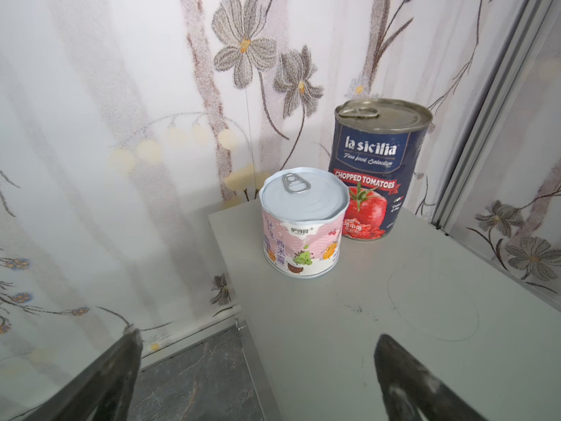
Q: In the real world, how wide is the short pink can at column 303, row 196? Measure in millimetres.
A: 62 mm.
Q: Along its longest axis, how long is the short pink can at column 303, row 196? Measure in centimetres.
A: 10 cm.
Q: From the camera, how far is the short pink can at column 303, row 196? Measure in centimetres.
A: 20 cm.
